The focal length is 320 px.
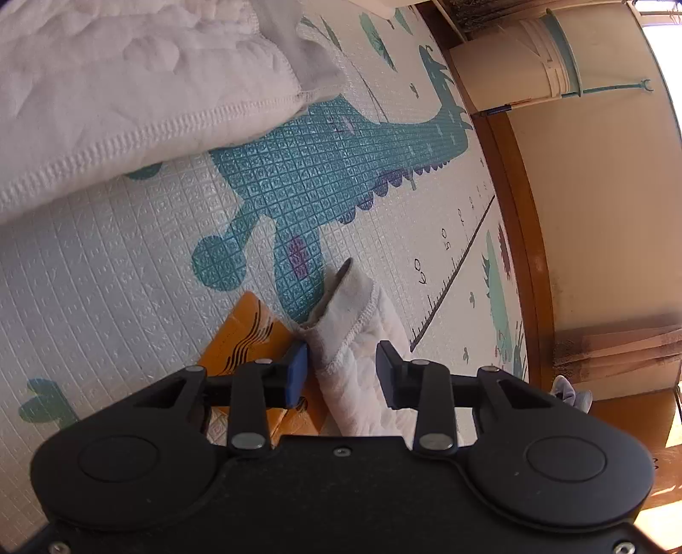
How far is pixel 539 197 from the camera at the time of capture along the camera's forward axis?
1.25 meters

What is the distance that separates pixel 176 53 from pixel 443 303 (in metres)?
0.34

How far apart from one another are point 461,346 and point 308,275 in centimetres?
27.9

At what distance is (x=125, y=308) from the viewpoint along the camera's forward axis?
0.343 ft

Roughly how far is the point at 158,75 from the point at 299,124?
0.438 ft

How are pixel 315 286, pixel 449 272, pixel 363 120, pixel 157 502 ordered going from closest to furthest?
pixel 157 502 < pixel 315 286 < pixel 363 120 < pixel 449 272

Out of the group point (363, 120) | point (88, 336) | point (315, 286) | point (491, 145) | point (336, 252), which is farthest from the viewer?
point (491, 145)

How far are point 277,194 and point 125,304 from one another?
10.6 cm

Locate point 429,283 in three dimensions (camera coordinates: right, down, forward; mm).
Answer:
(91, 10, 326)

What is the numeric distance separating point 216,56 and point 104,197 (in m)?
0.07

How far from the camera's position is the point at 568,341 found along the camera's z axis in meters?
1.33

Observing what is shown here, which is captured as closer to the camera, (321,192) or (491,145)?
(321,192)

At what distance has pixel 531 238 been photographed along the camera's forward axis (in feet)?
4.39

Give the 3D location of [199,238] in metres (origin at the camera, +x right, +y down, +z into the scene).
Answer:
(-0.066, -0.017, 0.136)

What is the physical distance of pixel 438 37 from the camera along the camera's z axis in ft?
2.84

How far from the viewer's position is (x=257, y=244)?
16.3 cm

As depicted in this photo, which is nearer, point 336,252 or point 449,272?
point 336,252

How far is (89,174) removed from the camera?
0.07 metres

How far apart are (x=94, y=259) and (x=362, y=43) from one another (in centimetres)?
37.0

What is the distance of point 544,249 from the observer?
52.17 inches

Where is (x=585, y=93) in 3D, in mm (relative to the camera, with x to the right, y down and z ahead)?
(1000, -745, 850)

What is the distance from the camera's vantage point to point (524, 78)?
81.8 cm

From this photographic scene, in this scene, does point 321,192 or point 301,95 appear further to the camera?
point 321,192
